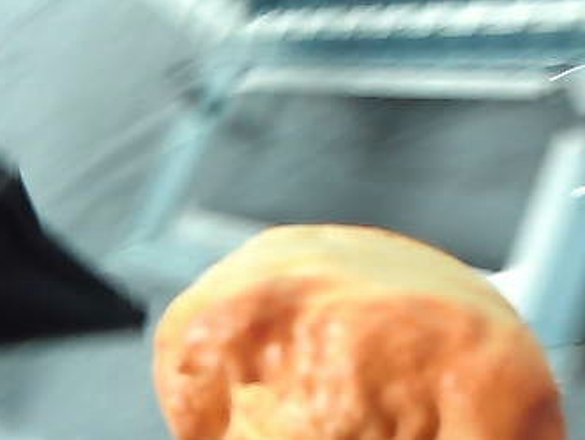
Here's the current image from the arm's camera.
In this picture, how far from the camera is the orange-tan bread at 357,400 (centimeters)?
~7.7 centimeters

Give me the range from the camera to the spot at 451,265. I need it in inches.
~3.8 inches

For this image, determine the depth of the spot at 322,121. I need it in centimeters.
~49.0 centimeters

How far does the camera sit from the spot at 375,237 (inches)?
~4.0 inches

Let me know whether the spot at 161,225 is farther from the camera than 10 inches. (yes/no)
yes

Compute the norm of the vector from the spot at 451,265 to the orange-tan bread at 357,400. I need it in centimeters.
~2.7 centimeters

